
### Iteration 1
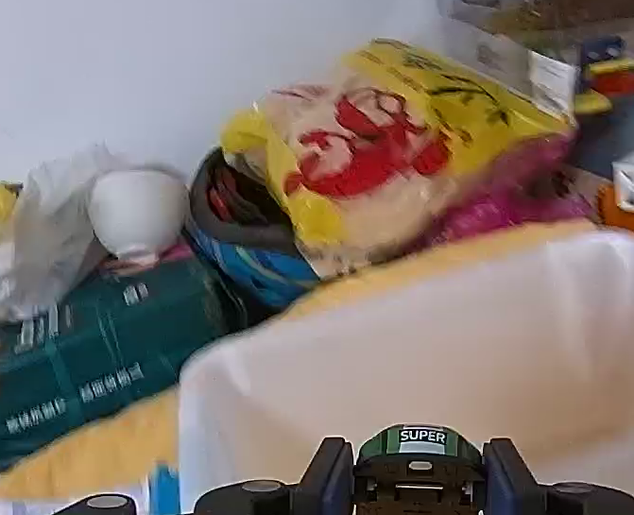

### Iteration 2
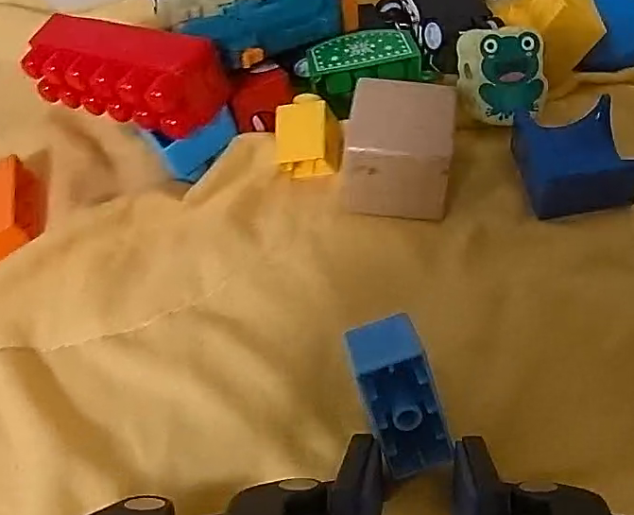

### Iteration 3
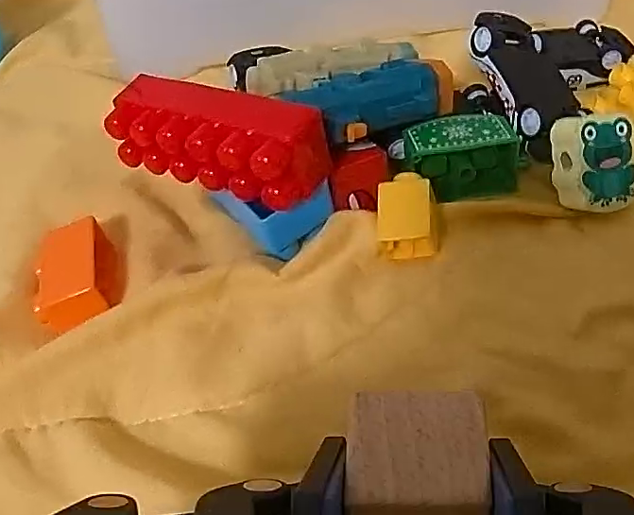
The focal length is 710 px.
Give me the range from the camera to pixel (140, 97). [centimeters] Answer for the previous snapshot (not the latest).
19.0cm.
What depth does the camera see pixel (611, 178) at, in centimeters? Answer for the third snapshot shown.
19.9cm.
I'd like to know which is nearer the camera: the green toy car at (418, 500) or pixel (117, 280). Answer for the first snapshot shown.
The green toy car at (418, 500).
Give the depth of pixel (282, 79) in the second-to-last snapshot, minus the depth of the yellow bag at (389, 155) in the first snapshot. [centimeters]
-31.6cm.
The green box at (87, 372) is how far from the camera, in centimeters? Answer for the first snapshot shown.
55.0cm.
